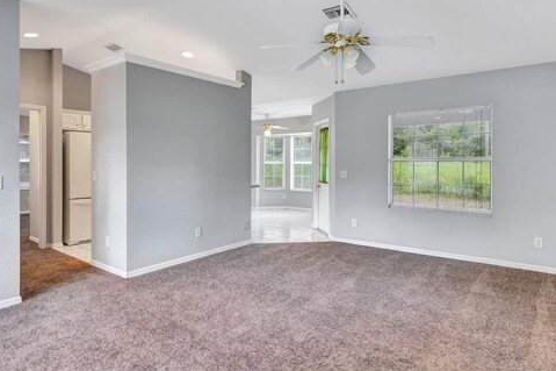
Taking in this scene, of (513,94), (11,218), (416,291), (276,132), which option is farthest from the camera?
(276,132)

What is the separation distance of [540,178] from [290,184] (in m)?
6.50

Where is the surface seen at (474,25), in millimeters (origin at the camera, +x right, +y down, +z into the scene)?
(1954, -1606, 3620)

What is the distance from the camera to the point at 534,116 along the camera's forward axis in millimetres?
4446

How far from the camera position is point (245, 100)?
18.3ft

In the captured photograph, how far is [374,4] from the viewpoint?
341cm

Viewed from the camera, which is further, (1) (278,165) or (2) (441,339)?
(1) (278,165)

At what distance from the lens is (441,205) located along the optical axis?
5.20 m

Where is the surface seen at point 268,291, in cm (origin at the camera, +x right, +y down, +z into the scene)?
(-10, 106, 370)

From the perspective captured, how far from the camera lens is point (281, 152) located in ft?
33.9

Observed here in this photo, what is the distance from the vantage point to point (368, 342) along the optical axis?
2.69m

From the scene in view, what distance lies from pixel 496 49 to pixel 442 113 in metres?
1.16

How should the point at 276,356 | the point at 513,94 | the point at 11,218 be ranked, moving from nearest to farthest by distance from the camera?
the point at 276,356
the point at 11,218
the point at 513,94

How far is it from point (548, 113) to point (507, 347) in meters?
3.04

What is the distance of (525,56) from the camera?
4.21m

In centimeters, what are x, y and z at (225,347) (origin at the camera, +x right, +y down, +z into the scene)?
(-37, 112, 257)

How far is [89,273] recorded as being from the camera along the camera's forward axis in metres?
4.13

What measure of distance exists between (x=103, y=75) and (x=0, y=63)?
1.24 metres

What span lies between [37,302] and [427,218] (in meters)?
4.82

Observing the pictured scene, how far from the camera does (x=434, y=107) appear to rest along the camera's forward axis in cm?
514

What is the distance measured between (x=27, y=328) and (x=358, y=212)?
455 cm

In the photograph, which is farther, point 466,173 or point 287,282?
point 466,173
